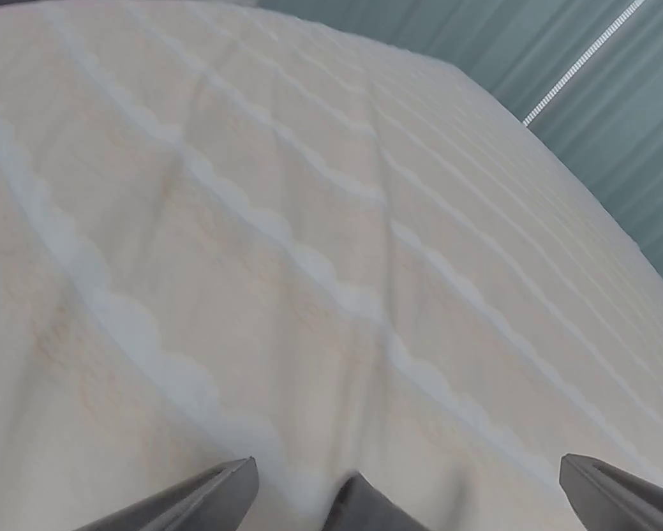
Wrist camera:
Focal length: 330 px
> Answer this for the image: the point at (608,509) closer to the camera than the point at (447,96)? Write 1 for yes and 0 for no.
1
> Please estimate how far the point at (244,184) lies from the point at (447,96). I need it in cm.
Roughly 55.8 centimeters.
> camera to the point at (653,61) distance pls
I need it in cm.
Roughly 77.6 centimeters.
> Pick the farther one: the point at (244,184) or the point at (151,388).
The point at (244,184).
> distance from camera to the point at (155,240) in cm?
Roughly 13.3 centimeters.
> I want to know how far the point at (151,388) is from the point at (155,240). I need it in cm.
Roughly 6.1 centimeters.
> Could you tell me how far apart the point at (608,509) and the point at (297,42) really are in cm?
Roughly 48.2 centimeters.
> How far off is the point at (297,42) from whoever took this picture in cm?
Roughly 37.8 centimeters.
